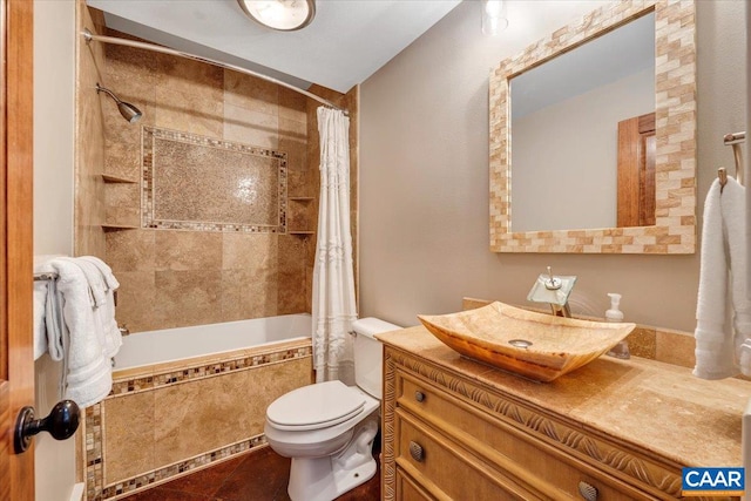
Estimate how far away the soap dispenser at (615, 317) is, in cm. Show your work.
Edge pixels: (613, 292), (619, 358)
Real size ≈ 20.3 cm
Size in pixels = sqrt((619 - 613)^2 + (358 - 292)^2) = 66 px
Focal length ≈ 310 px
Distance = focal length * real size / size in pixels = 310 * 20.3 / 66 = 95.3 cm
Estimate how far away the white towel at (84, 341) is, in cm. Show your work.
Edge pixels: (83, 256), (95, 404)
Real size ≈ 39.5 cm
Size in pixels = sqrt((95 - 83)^2 + (404 - 256)^2) = 148 px
Distance = focal length * real size / size in pixels = 310 * 39.5 / 148 = 82.7 cm
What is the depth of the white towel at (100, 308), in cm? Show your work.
Edge pixels: (79, 256), (112, 360)
Real size ≈ 37.6 cm
Size in pixels = sqrt((112 - 79)^2 + (360 - 256)^2) = 109 px
Distance = focal length * real size / size in pixels = 310 * 37.6 / 109 = 106.9 cm
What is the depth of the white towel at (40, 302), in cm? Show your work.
Edge pixels: (50, 254), (34, 359)
Real size ≈ 27.5 cm
Size in pixels = sqrt((50 - 34)^2 + (359 - 254)^2) = 106 px
Distance = focal length * real size / size in pixels = 310 * 27.5 / 106 = 80.4 cm
